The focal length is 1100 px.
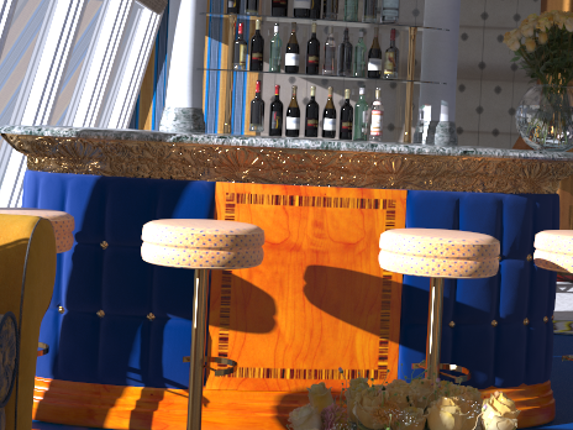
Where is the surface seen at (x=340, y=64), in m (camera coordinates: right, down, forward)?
(0.30, -0.84, 6.06)

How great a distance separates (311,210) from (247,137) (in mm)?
357

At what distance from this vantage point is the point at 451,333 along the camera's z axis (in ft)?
13.4

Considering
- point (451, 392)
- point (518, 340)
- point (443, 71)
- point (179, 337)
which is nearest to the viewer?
point (451, 392)

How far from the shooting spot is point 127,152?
3871 millimetres

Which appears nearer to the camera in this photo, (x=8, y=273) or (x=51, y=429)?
(x=8, y=273)

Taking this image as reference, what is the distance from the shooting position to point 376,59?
16.9ft

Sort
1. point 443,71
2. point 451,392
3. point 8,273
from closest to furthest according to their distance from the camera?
point 451,392 < point 8,273 < point 443,71

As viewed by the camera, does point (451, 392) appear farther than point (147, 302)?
No

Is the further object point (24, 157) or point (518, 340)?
point (24, 157)

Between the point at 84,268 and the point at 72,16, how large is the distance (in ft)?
12.9

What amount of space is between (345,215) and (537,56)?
1.01m

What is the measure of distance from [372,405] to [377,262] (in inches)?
89.7

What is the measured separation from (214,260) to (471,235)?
84cm

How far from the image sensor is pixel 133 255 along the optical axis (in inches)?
155

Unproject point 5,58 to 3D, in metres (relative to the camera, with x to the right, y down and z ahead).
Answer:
(-6.89, -3.84, 26.82)

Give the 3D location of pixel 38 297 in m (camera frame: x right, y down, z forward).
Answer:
(-0.62, 0.20, 2.76)

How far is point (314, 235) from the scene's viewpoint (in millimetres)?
3959

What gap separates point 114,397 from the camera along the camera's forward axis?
3.97m

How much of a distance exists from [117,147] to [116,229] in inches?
11.6

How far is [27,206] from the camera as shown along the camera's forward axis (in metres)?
4.05

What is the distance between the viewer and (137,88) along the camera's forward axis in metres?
10.5

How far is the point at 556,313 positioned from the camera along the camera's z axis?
7090mm
